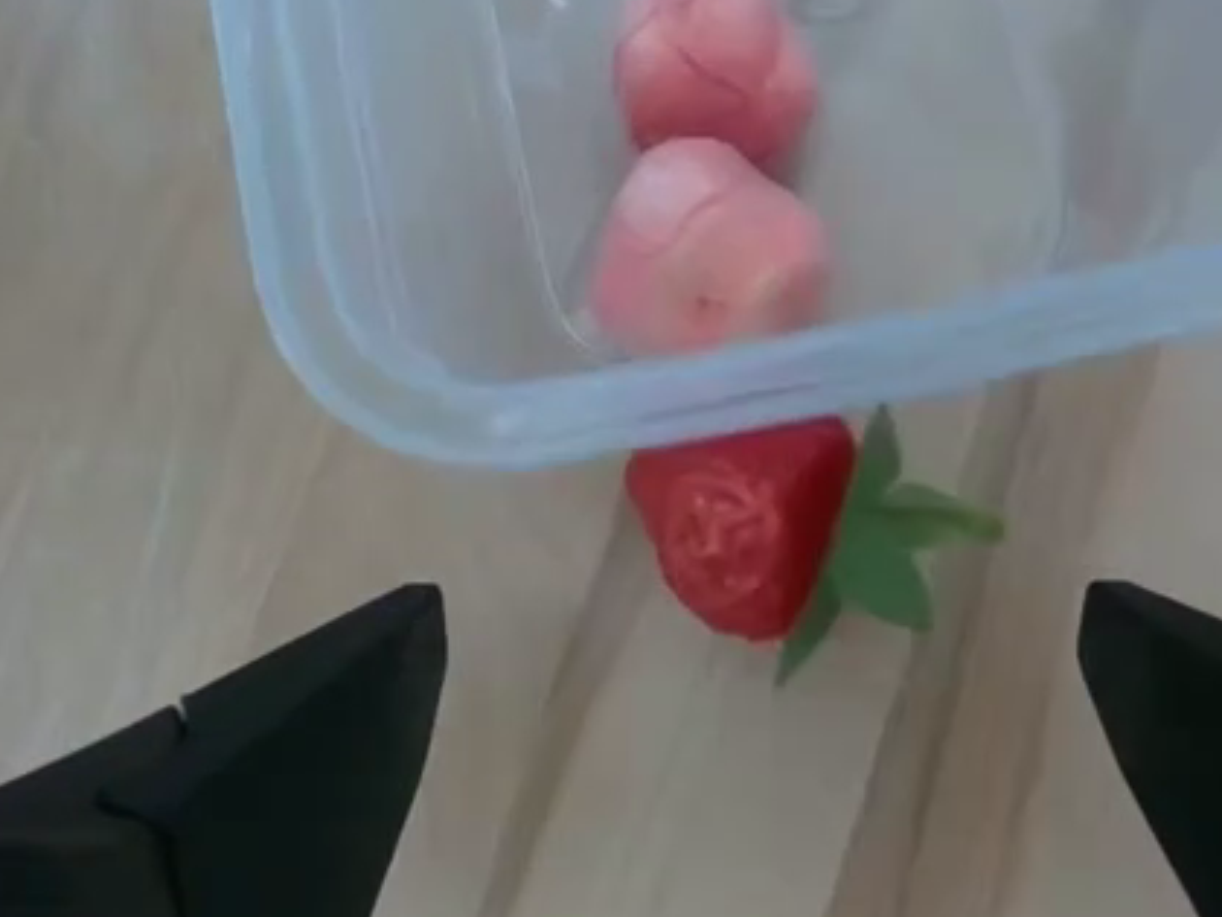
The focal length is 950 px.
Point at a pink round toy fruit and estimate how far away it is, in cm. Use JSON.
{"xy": [714, 65], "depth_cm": 12.2}
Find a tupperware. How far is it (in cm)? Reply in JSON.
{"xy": [1153, 123], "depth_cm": 14.5}
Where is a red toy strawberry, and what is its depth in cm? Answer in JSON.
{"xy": [789, 528], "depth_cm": 11.3}
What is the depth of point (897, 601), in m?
0.13
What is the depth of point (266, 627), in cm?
14.3
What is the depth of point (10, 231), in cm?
15.7
